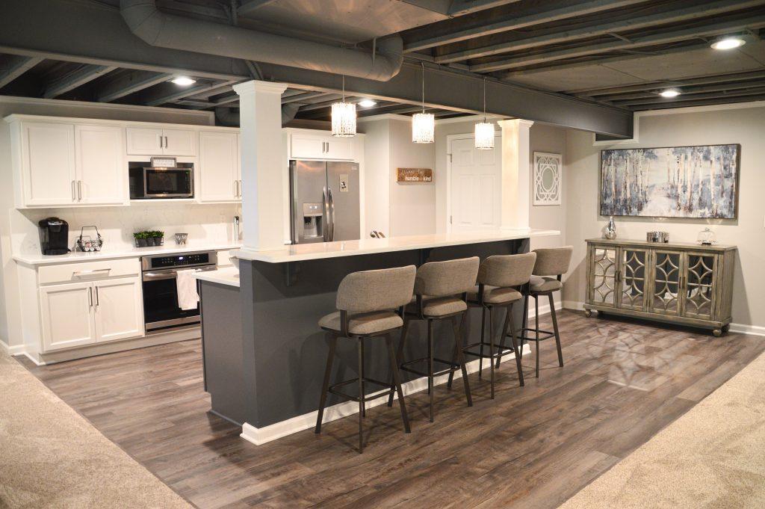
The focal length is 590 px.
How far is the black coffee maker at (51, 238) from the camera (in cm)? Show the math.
Opposite edges: (53, 216), (53, 255)
Physical size ≈ 35.4 cm
Size in the image = 255 − 216 = 39 px
Depth = focal length × physical size ÷ size in the image = 590 × 35.4 ÷ 39 = 535.5 cm
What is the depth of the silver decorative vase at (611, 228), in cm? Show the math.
Opposite edges: (610, 216), (611, 239)
Physical size ≈ 27.7 cm
Size in the image = √((611 − 610)² + (239 − 216)²) = 23 px
Depth = focal length × physical size ÷ size in the image = 590 × 27.7 ÷ 23 = 710.6 cm
